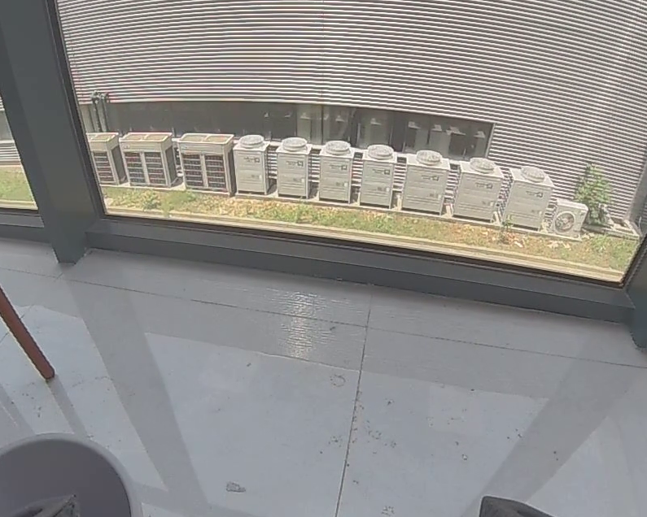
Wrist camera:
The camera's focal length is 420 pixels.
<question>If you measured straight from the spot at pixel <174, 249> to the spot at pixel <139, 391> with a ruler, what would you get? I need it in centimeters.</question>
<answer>39.1 centimeters</answer>
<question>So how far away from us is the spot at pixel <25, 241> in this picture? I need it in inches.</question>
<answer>41.7 inches</answer>
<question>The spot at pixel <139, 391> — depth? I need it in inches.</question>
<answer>27.5 inches</answer>
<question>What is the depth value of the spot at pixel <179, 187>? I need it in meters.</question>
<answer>0.987 meters</answer>
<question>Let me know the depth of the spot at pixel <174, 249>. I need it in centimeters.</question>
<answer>98.4 centimeters</answer>
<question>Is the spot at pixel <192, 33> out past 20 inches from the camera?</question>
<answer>yes</answer>
